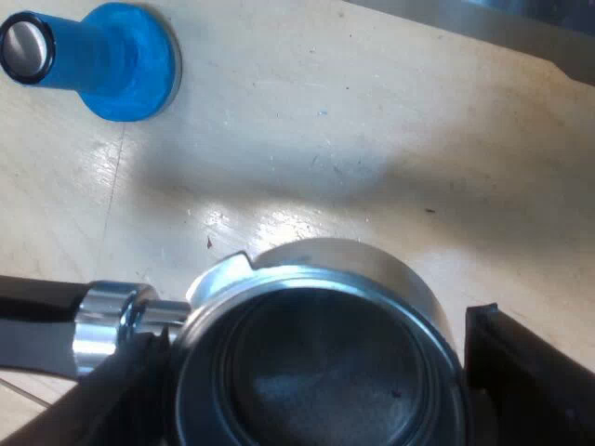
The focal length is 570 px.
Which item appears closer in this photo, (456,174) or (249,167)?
(456,174)

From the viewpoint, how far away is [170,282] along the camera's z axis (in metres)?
0.276

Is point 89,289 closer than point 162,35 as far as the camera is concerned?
Yes

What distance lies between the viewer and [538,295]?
0.761 feet

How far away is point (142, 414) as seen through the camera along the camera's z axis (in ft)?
0.304

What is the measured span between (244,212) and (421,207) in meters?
0.080

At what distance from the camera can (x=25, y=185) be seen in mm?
286

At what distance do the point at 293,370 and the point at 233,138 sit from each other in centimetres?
14.9

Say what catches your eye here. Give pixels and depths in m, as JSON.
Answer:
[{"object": "blue tamper", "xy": [117, 60], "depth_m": 0.228}]

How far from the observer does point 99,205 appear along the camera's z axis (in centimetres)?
27.8

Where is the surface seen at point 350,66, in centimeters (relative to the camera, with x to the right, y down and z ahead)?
(1.8, -6.9, 23.4)

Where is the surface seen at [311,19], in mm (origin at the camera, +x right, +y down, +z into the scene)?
(2, -88, 234)

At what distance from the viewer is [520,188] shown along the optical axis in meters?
0.226

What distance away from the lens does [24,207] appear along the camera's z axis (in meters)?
0.289

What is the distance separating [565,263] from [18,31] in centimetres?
21.8

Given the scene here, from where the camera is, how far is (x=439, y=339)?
0.332 feet

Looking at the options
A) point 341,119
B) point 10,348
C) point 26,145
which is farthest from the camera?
point 26,145

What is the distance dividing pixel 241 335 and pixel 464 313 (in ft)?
0.469
